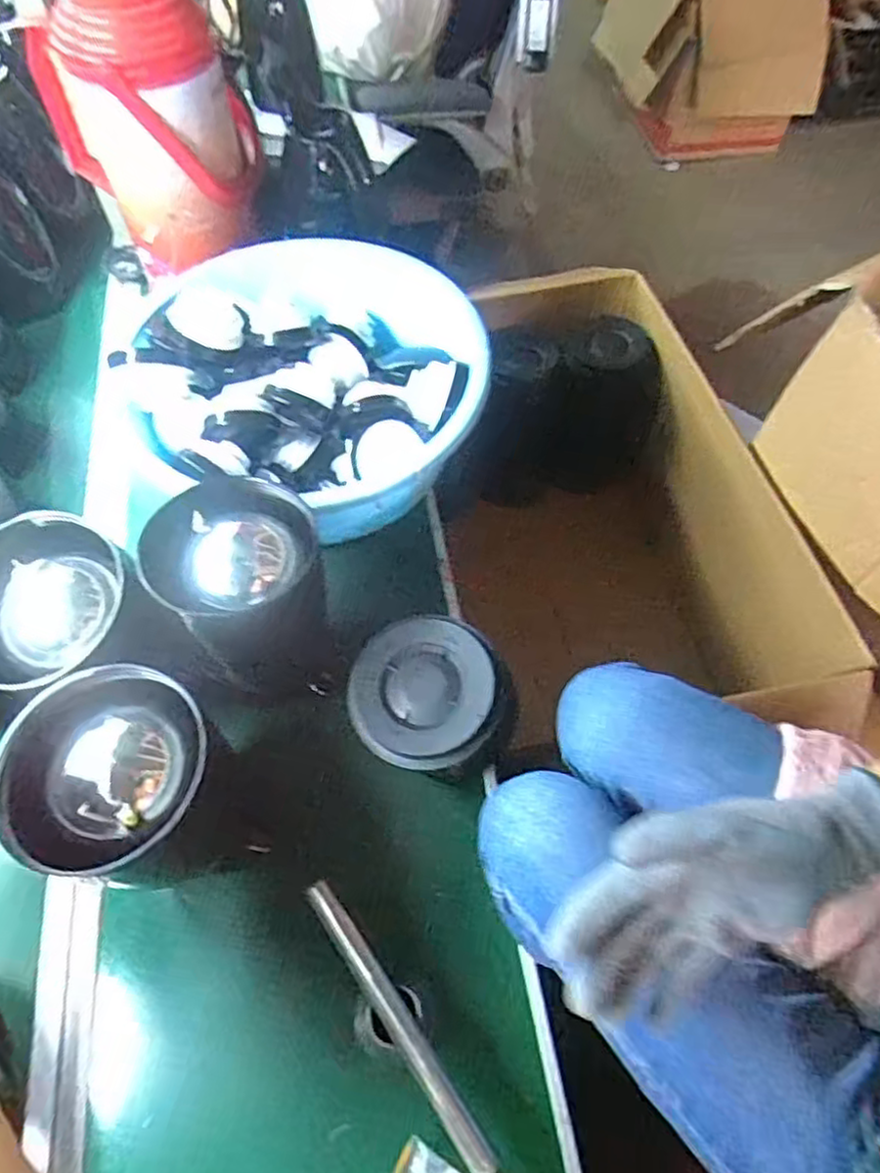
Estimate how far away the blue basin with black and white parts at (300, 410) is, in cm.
69.9
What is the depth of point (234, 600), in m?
0.518
